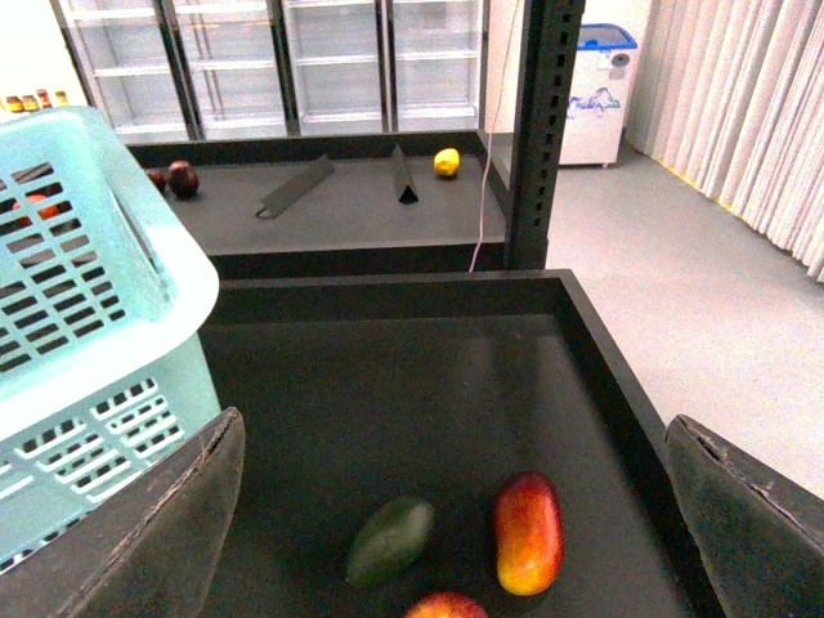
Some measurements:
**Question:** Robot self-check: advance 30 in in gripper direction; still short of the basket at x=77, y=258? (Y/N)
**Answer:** N

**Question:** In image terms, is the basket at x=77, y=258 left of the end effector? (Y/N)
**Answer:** Y

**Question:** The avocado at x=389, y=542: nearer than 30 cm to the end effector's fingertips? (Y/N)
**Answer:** N

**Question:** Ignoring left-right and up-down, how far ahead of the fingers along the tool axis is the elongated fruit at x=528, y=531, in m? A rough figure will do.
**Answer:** approx. 0.23 m

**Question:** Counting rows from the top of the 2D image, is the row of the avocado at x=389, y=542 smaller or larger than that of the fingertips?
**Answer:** larger

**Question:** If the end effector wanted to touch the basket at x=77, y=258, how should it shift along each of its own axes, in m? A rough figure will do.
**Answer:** 0.29 m to the left, then 0.10 m down, then 0.32 m forward

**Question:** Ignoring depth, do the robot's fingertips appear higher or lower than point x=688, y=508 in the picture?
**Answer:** higher

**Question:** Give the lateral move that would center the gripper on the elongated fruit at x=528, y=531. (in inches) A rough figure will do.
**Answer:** 4 in to the right

